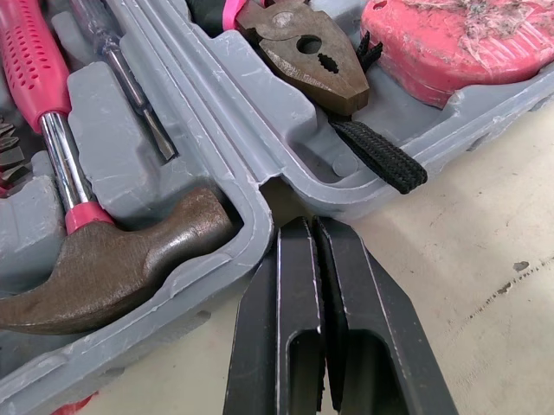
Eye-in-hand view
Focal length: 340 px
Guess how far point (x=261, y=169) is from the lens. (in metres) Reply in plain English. The distance between the lens and point (x=261, y=169) is 0.094 metres.
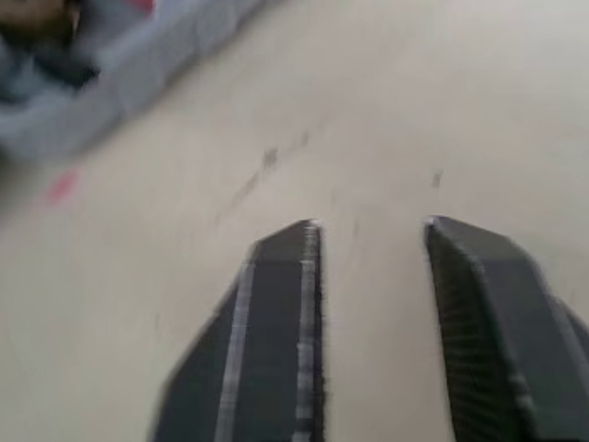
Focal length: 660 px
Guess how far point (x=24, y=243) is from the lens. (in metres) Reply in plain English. The distance between the lens and point (x=24, y=243) is 0.149 metres.
